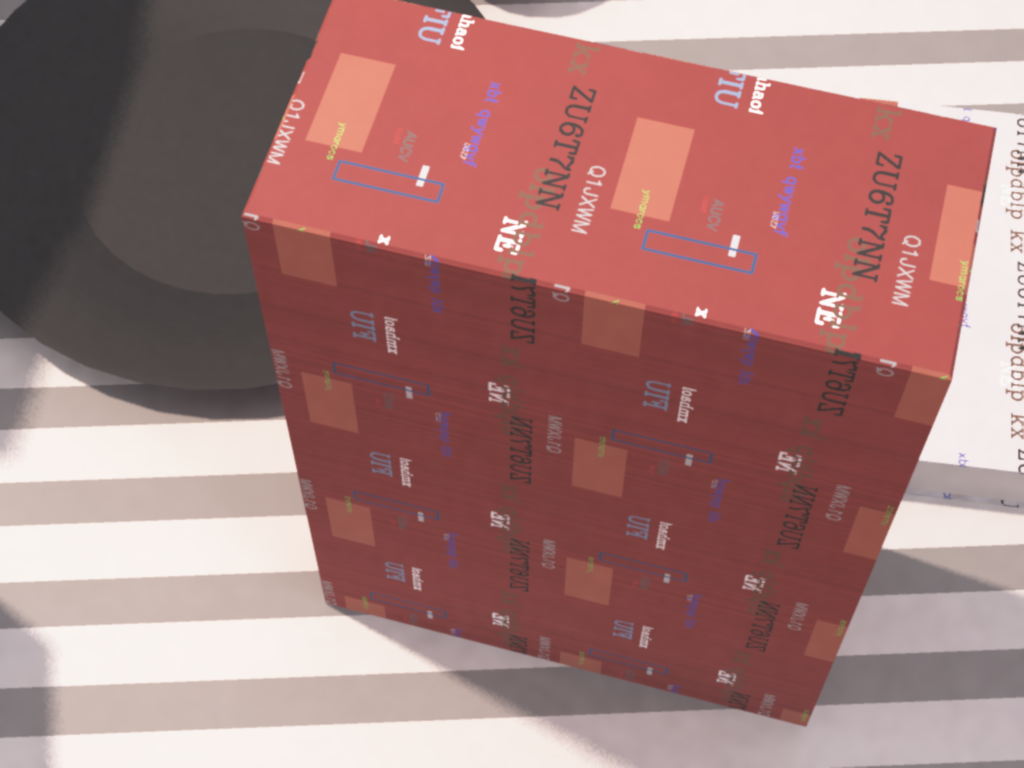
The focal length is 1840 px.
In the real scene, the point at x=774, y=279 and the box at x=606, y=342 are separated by 0.038 m, point to point.
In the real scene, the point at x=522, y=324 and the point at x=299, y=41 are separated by 0.310 m, point to point.
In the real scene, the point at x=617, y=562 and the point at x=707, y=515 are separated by 0.044 m, point to point.
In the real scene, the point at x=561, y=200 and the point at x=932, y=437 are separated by 0.224 m, point to point.
